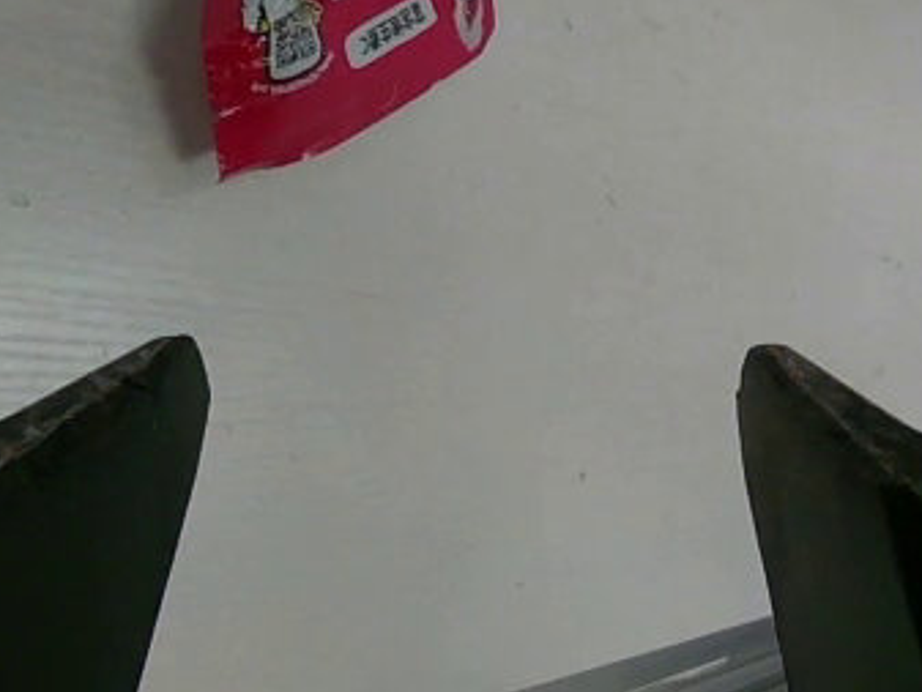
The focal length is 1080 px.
The gripper tips — how far from the red packet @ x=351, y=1?
A) 25.4 in
B) 4.1 in
C) 7.5 in
D) 13.8 in
B

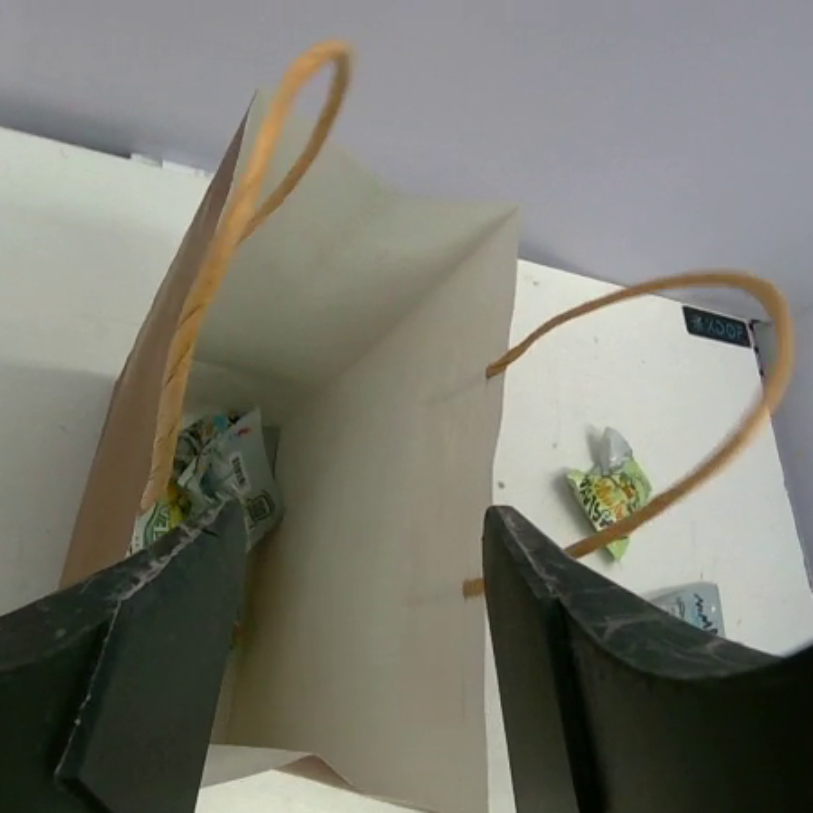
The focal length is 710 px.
The gripper tips — how far from the paper bag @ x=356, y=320?
A) 11.7 in
B) 5.2 in
C) 3.5 in
D) 7.8 in
D

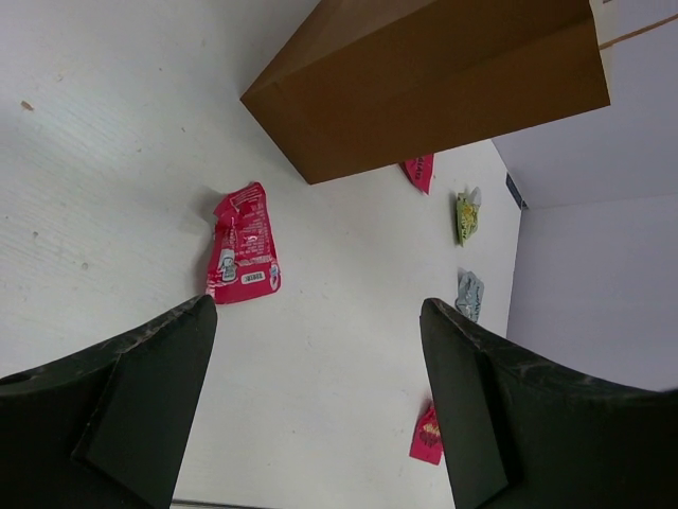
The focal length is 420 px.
The gripper tips — how far from the red packet @ x=244, y=270?
A) 15.2 in
B) 2.8 in
C) 4.9 in
D) 8.6 in
D

